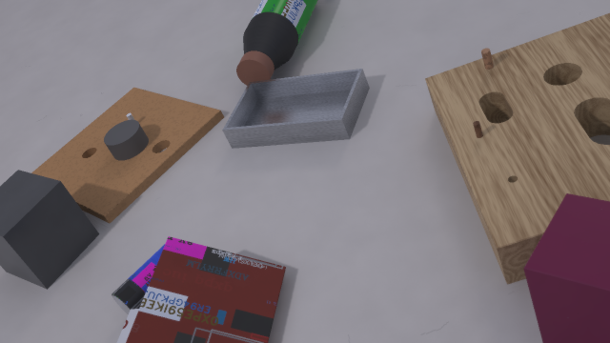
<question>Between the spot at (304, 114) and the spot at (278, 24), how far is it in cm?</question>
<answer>9.9</answer>
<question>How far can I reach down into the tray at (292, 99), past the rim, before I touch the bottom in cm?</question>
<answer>1.7</answer>
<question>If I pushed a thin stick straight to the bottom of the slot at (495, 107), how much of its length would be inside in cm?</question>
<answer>2.3</answer>
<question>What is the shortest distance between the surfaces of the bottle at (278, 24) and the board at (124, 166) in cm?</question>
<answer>3.1</answer>
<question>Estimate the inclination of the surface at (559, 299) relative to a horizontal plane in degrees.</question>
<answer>90</answer>
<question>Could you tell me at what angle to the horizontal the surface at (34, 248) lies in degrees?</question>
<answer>90</answer>
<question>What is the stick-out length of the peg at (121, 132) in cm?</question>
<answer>1.8</answer>
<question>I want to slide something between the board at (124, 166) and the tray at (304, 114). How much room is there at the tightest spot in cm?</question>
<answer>2.6</answer>
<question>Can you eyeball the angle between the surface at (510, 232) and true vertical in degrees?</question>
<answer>90</answer>
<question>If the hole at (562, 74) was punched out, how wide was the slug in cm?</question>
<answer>2.4</answer>
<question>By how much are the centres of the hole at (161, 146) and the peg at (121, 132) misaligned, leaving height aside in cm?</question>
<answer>3.3</answer>
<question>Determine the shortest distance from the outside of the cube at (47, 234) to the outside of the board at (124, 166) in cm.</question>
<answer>1.2</answer>
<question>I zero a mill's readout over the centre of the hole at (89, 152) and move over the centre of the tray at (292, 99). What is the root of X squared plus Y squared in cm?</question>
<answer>20.0</answer>
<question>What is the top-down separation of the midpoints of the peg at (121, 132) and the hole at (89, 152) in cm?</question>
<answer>4.6</answer>
